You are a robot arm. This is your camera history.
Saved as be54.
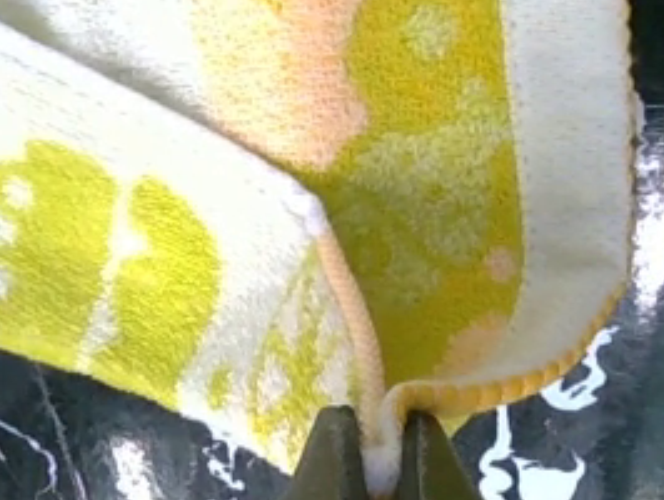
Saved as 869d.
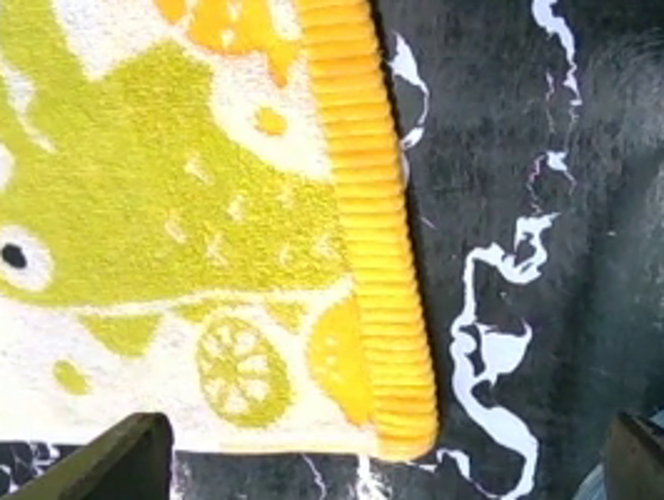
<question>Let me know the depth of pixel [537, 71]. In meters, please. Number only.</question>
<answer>0.237</answer>
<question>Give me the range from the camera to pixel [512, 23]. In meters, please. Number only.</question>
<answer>0.235</answer>
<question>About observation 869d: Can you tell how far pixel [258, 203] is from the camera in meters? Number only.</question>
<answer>0.278</answer>
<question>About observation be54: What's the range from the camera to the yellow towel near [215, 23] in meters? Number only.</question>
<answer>0.176</answer>
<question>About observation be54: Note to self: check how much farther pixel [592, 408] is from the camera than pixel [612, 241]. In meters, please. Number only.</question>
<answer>0.033</answer>
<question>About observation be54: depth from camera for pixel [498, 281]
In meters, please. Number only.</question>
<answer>0.176</answer>
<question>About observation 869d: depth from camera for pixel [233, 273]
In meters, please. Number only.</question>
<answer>0.292</answer>
